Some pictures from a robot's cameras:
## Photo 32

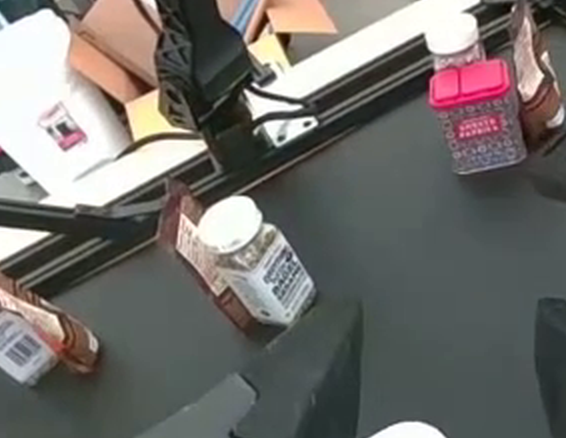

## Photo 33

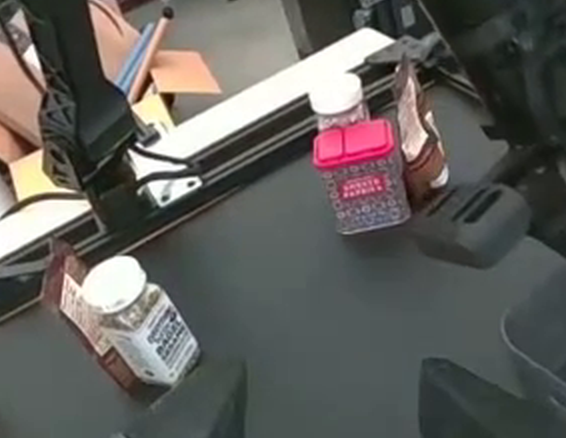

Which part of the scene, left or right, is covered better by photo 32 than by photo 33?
Left

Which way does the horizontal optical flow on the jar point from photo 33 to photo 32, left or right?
Right

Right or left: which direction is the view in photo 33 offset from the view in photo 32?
Right

